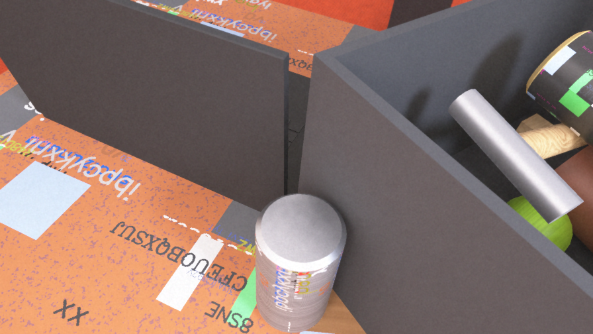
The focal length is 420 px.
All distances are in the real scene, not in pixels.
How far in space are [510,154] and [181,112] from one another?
0.268 meters

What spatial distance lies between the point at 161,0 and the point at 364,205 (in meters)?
0.618

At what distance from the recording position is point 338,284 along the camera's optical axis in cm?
38.4

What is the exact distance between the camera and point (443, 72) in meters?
0.368

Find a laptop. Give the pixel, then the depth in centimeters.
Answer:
[163,91], 36.0 centimeters

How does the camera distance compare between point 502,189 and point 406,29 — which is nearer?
point 406,29

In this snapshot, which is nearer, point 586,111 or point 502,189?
point 586,111

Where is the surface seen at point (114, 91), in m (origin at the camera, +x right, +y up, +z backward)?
(-0.172, 0.072, -0.397)

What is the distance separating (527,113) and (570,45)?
0.279m

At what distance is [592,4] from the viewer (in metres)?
0.460

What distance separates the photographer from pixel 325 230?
0.299 m

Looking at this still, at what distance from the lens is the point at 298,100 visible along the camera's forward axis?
564 mm

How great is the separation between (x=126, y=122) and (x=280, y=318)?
0.252 metres

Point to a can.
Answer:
(296, 260)

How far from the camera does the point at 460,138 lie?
1.643ft

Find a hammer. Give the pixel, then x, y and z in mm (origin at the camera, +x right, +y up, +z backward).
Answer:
[521, 154], at (159, 9, -297)

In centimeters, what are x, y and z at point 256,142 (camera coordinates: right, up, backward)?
(-3.4, 2.1, -35.5)

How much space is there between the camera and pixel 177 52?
0.312 metres

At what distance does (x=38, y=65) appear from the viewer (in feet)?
1.402

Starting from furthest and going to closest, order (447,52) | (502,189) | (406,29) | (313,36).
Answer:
(313,36)
(502,189)
(447,52)
(406,29)
